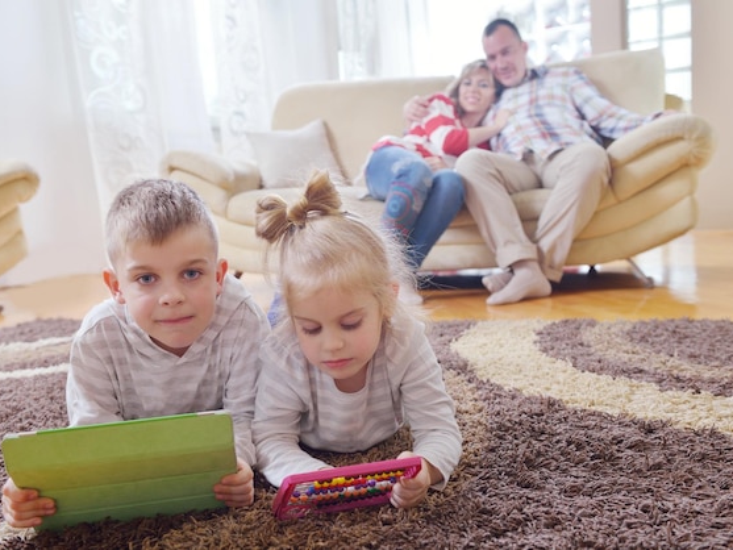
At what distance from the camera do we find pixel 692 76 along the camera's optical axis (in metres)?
4.09

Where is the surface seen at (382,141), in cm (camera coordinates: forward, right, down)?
(280, 6, -49)

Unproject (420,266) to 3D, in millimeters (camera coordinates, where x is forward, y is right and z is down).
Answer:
(2651, 190, -30)

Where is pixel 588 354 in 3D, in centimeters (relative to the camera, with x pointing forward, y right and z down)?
(168, 50, 18)

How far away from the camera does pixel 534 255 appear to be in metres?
2.56

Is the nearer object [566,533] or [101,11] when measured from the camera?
[566,533]

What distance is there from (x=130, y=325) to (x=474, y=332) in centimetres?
109

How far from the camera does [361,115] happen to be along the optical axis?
3279 mm

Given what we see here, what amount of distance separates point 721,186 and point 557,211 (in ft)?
6.74

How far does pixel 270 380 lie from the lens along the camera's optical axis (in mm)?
1122

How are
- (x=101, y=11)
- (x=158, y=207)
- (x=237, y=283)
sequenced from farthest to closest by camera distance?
(x=101, y=11)
(x=237, y=283)
(x=158, y=207)

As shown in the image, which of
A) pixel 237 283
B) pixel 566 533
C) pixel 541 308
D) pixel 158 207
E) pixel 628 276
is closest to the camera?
pixel 566 533

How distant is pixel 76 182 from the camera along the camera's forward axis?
12.6ft

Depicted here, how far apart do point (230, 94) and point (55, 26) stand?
0.87m

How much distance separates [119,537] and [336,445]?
13.7 inches

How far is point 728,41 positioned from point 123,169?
3210mm

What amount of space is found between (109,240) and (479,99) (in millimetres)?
2155

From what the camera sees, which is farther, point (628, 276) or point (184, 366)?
point (628, 276)

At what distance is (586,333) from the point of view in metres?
1.89

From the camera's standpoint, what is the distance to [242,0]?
13.0ft

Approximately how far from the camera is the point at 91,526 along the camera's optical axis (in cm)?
95

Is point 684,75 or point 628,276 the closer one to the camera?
point 628,276

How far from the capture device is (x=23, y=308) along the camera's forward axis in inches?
119
